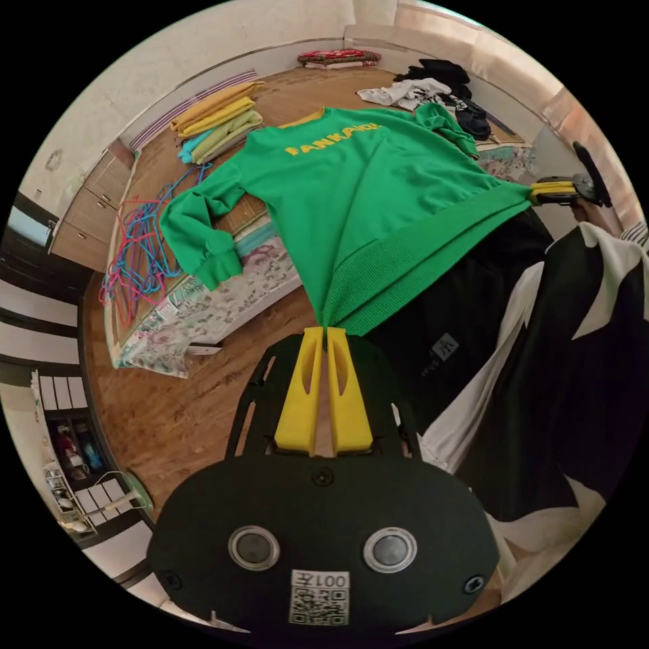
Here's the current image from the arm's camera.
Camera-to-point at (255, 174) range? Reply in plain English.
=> The scene depth at the point at (255, 174) is 12.7 inches.
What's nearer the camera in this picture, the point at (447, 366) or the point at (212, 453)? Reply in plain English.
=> Between the point at (447, 366) and the point at (212, 453), the one more in the foreground is the point at (447, 366).
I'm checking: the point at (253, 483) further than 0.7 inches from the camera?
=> Yep.
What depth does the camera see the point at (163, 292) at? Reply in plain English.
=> The image puts the point at (163, 292) at a depth of 13.4 inches.
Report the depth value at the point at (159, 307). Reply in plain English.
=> The camera is separated from the point at (159, 307) by 13.6 inches.
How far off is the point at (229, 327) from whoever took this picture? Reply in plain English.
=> In camera coordinates, the point at (229, 327) has a depth of 24.8 inches.
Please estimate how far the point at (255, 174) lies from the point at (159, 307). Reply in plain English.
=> The 3D distance between the point at (255, 174) and the point at (159, 307) comes to 14.9 inches.
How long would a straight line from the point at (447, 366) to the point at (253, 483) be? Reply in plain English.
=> Measured point to point, the point at (447, 366) and the point at (253, 483) are 7.8 inches apart.
